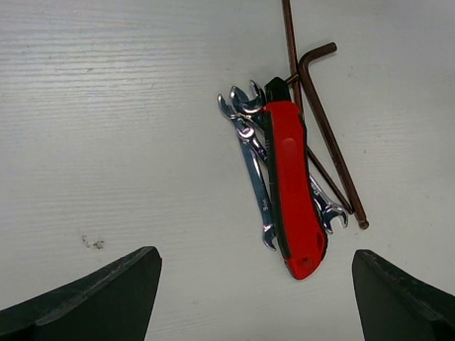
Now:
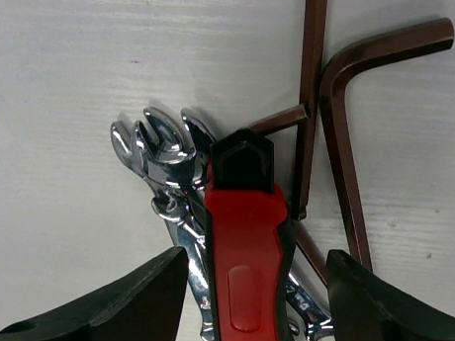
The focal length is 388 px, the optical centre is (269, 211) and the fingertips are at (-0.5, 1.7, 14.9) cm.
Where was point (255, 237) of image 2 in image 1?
[291, 120]
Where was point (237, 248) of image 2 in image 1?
[284, 127]
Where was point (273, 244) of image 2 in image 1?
[299, 124]
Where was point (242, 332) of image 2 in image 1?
[293, 190]
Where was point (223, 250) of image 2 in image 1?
[278, 130]
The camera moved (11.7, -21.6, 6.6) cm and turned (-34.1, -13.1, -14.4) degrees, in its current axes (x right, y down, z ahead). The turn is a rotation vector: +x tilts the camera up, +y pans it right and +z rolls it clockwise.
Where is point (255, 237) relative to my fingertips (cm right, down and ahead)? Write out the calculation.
In image 1: (291, 120)
Lens distortion: small
With the camera's turn undone = (291, 120) rotated by (34.1, 13.1, 14.4) degrees = (489, -195)
Parallax in y = -195 - 237 = -432 px
Pixels from centre = -195 - 211 = -406 px
Depth = (focal length * move down - pixels from centre * move ahead) / parallax = (388 * (-21.6) - (-406) * 6.6) / (-432) = (-8380.8 - (-2679.6)) / (-432) = -5701.2 / (-432) = 13.2 cm
Right of the camera = (x - centre x) * depth / focal length = (255 - 269) * 13.2 / 388 = -0.5 cm
Down from the camera = (y - centre y) * depth / focal length = (237 - 211) * 13.2 / 388 = 0.9 cm
From the fingertips = (right, down, depth) - fingertips = (-0.5, 0.9, 13.2) - (-0.5, 1.7, 14.9) = (0.0, -0.8, -1.7) cm
Would the fingertips close on that exact spot? no
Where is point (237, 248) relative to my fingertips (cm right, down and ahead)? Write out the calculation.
In image 1: (284, 127)
Lens distortion: small
With the camera's turn undone = (284, 127) rotated by (34.1, 13.1, 14.4) degrees = (474, -182)
Parallax in y = -182 - 248 = -430 px
Pixels from centre = -182 - 211 = -393 px
Depth = (focal length * move down - pixels from centre * move ahead) / parallax = (388 * (-21.6) - (-393) * 6.6) / (-430) = (-8380.8 - (-2593.8)) / (-430) = -5787 / (-430) = 13.5 cm
Right of the camera = (x - centre x) * depth / focal length = (237 - 269) * 13.5 / 388 = -1.1 cm
Down from the camera = (y - centre y) * depth / focal length = (248 - 211) * 13.5 / 388 = 1.3 cm
From the fingertips = (right, down, depth) - fingertips = (-1.1, 1.3, 13.5) - (-0.5, 1.7, 14.9) = (-0.6, -0.4, -1.4) cm
Would the fingertips close on that exact spot? maybe
